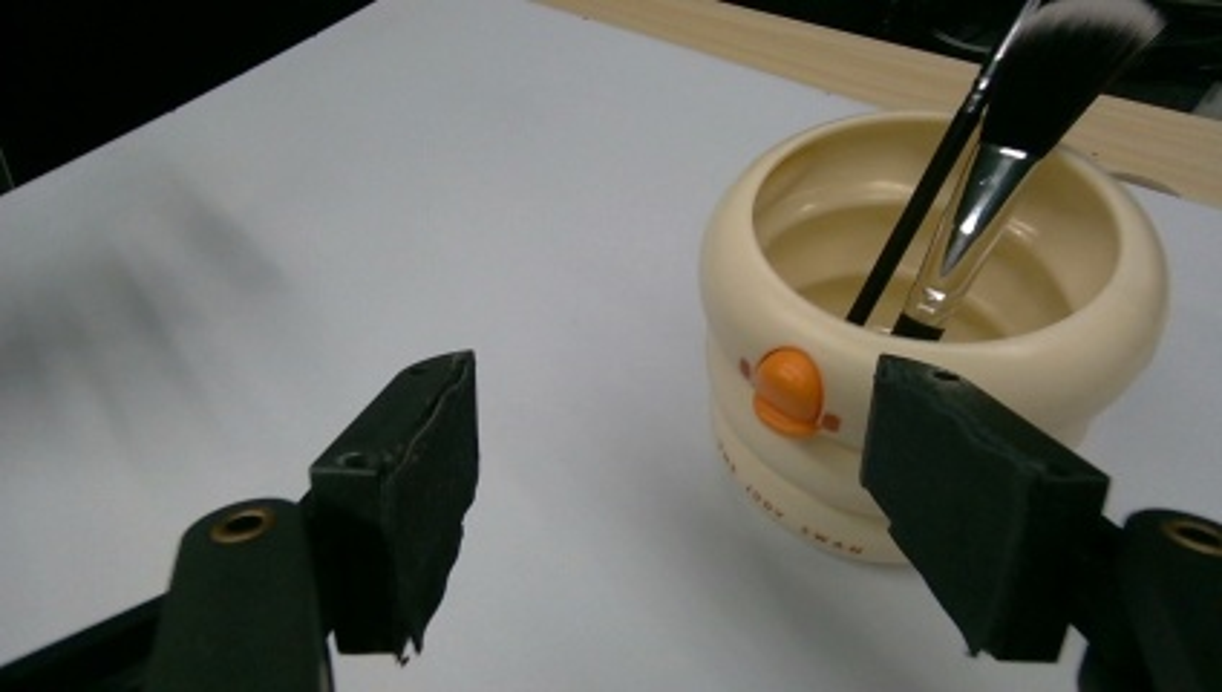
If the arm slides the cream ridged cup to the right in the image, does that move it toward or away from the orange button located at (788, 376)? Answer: away from
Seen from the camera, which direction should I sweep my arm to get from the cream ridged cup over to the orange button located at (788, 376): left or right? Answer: left
